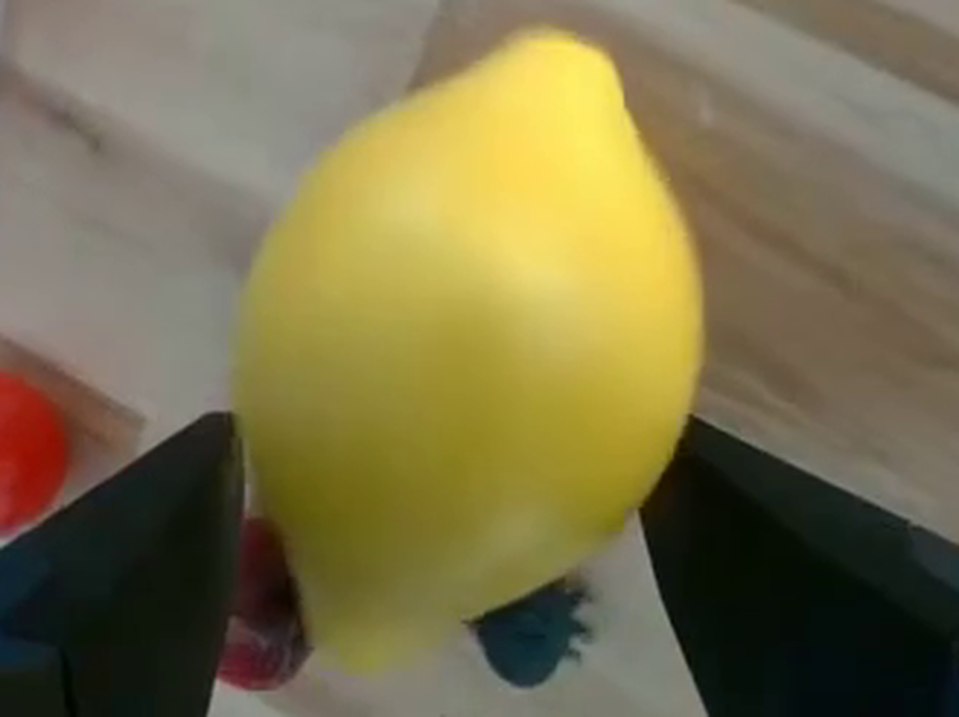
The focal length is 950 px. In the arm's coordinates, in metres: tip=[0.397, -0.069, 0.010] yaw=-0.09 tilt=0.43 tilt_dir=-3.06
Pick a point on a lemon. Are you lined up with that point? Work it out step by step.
Lemon: at (467, 339)
Going straight down, the gripper lands at: (449, 453)
Gap right in the picture ~ 0.006 m
Gap up in the picture ~ 0.023 m
Picture right, in the arm's axes = (cos(yaw), sin(yaw)) = (cos(-0.09), sin(-0.09)) = (0.996, -0.090)
Picture up, in the arm's axes = (-sin(yaw), cos(yaw)) = (0.090, 0.996)
Move = gap right * picture right + gap up * picture up = 0.006 * (0.996, -0.090) + 0.023 * (0.090, 0.996) = (0.008, 0.022) m
Target = tip + move = (0.397, -0.069) + (0.008, 0.022) = (0.405, -0.047) m
Length of the move = sqrt(0.008**2 + 0.022**2) = 0.023 m
Lined up (within 0.02 m)? 0.023 >= 0.02, so no
